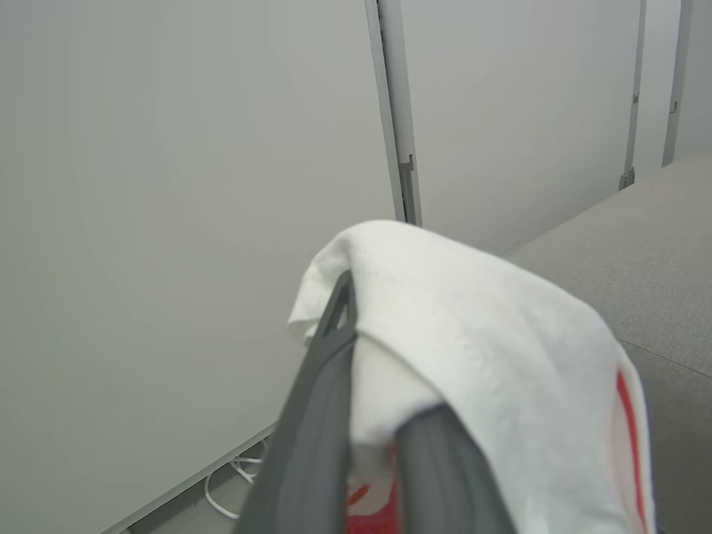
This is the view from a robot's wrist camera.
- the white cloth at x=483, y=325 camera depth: 7 cm
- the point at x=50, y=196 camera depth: 46 cm
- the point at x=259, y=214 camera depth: 61 cm
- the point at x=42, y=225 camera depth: 46 cm
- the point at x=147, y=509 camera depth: 64 cm
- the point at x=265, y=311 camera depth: 66 cm
